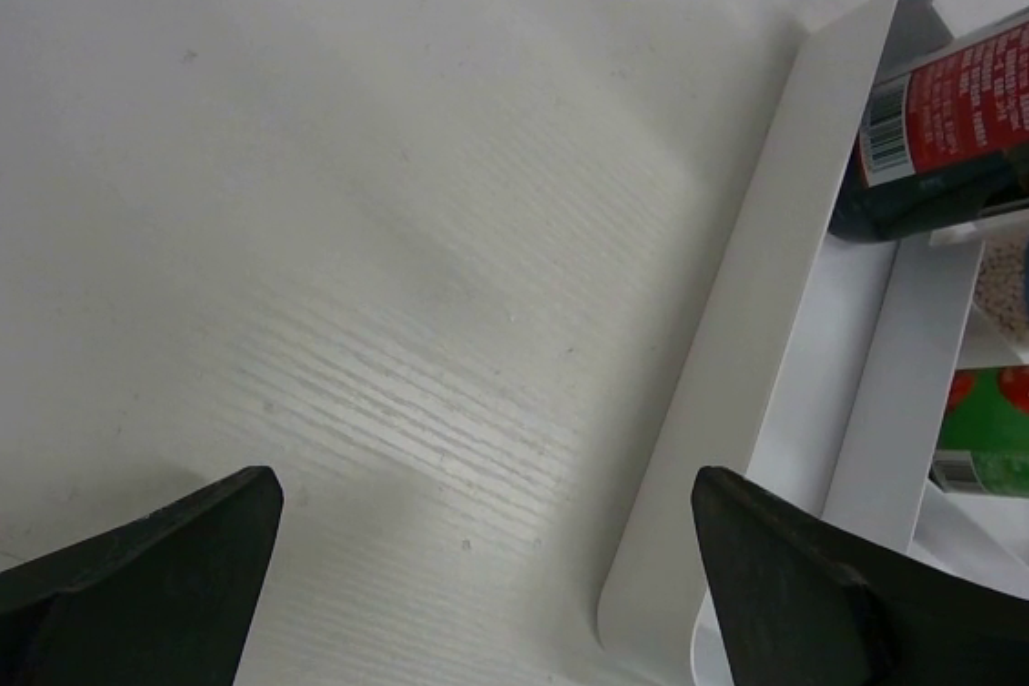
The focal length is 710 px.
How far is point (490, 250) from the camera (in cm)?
21.1
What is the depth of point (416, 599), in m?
0.20
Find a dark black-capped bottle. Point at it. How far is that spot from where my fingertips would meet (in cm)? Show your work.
Where the fingertips would meet: at (482, 484), depth ≈ 14.9 cm
Dark black-capped bottle: at (982, 130), depth ≈ 22.6 cm
Forward = object depth - fingertip depth = 22.6 - 14.9 = 7.7 cm
Right of the fingertips ≈ 15.8 cm
Down from the fingertips ≈ -10.5 cm
Straight-line distance = √(forward² + right² + down²) = √(7.7² + 15.8² + (-10.5)²) = 20.5 cm
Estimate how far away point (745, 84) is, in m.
0.27
